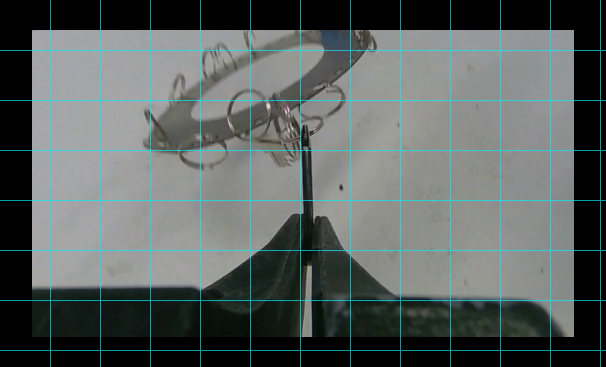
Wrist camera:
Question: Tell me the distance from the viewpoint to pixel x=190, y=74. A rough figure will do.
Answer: Around 0.43 metres.

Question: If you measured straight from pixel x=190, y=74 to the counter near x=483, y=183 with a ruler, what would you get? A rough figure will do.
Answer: Around 0.35 metres.

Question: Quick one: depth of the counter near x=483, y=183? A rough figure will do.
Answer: Around 0.43 metres.

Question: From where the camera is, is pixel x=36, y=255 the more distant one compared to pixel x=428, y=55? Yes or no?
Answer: No.

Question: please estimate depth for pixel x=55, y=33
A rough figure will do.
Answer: Around 0.43 metres.

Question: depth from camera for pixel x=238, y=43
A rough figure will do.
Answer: Around 0.45 metres.

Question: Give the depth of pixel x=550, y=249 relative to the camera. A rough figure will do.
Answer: Around 0.41 metres.

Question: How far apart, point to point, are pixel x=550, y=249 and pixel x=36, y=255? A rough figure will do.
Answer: Around 0.52 metres.

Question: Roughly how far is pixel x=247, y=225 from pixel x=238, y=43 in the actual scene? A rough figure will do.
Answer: Around 0.22 metres.

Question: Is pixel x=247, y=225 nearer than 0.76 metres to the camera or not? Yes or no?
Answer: Yes.

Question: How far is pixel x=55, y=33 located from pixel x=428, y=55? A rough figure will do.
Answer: Around 0.43 metres.

